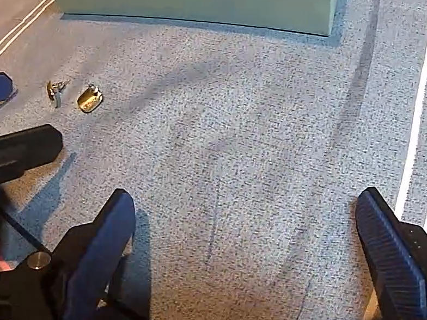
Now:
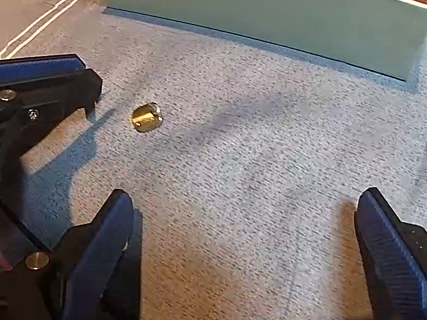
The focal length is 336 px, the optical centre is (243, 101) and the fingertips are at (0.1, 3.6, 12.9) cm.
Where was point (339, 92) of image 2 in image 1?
[259, 54]
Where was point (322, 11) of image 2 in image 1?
out of view
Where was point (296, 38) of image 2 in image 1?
[222, 13]
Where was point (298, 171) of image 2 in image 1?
[219, 126]
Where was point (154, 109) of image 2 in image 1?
[94, 89]
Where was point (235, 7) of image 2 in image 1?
out of view
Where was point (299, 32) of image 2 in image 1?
[224, 7]
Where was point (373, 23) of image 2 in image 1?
out of view
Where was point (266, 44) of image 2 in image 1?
[196, 23]
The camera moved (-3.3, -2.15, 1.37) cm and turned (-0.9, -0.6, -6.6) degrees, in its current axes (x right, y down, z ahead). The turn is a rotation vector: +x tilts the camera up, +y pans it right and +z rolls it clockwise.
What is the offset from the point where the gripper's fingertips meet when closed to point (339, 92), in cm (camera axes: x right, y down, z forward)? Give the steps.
In image 1: (259, 54)
Lens distortion: small
With the camera's turn undone = (259, 54) rotated by (0.9, 0.6, 6.6) degrees = (268, 51)
Shift in x = 268 - 339 = -71 px
Pixels from centre = 268 - 243 = 25 px
Depth = (focal length × move right - pixels from centre × move ahead) / shift = (336 × (-3.3) - 25 × 1.37) / (-71) = (-1108.8 - 34.25) / (-71) = -1143.05 / (-71) = 16.1 cm
Right of the camera = (x - centre x) × depth / focal length = (339 - 243) × 16.1 / 336 = 4.6 cm
Down from the camera = (y - centre y) × depth / focal length = (92 - 101) × 16.1 / 336 = -0.4 cm
From the fingertips = (right, down, depth) - fingertips = (4.6, -0.4, 16.1) - (0.1, 3.6, 12.9) = (4.5, -4.0, 3.2) cm
Between the fingers? no
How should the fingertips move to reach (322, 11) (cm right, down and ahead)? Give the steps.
In image 1: out of view, so can't triangulate
Depth by eye ≈ 14.7 cm
Right of the camera ≈ 3.6 cm
Down from the camera ≈ -4.1 cm
From the fingertips = (right, down, depth) - fingertips = (3.6, -4.1, 14.7) - (0.1, 3.6, 12.9) = (3.5, -7.7, 1.8) cm
Between the fingers? no
